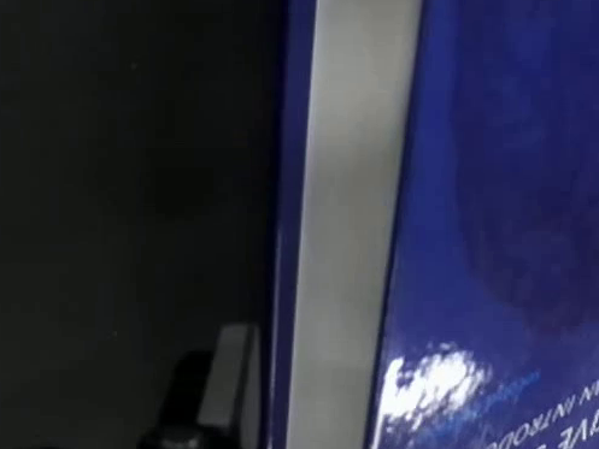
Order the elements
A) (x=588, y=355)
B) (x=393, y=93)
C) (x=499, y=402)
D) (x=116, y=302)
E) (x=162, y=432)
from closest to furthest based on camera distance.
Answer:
(x=162, y=432) < (x=393, y=93) < (x=116, y=302) < (x=499, y=402) < (x=588, y=355)

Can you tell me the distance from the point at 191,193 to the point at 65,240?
0.026 m

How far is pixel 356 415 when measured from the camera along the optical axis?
0.563 feet

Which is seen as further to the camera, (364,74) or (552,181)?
(552,181)

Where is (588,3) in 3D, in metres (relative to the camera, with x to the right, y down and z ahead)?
(0.054, -0.041, 0.153)

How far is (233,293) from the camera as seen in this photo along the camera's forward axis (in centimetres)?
18.3

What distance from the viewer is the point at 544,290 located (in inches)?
7.39

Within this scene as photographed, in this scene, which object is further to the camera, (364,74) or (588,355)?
(588,355)

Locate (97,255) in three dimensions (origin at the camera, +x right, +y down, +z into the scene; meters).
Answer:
(-0.039, 0.006, 0.158)

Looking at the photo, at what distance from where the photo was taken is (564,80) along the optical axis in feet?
0.520

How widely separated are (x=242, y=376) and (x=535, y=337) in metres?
0.088

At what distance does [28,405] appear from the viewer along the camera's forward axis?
163 millimetres

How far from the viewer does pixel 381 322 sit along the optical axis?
0.156 metres

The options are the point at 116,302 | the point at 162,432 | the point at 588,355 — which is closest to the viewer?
the point at 162,432

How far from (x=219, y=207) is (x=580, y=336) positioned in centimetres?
10.2

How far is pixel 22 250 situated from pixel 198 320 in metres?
0.045

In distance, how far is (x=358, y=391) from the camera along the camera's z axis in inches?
6.68

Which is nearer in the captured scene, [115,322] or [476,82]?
[476,82]

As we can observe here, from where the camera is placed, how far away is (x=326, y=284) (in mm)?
175

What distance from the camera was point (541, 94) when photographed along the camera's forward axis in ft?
0.512

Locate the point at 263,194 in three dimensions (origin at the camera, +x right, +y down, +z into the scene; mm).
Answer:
(-8, -6, 177)

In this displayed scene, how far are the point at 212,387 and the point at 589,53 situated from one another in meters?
0.096

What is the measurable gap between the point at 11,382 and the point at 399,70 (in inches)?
3.67
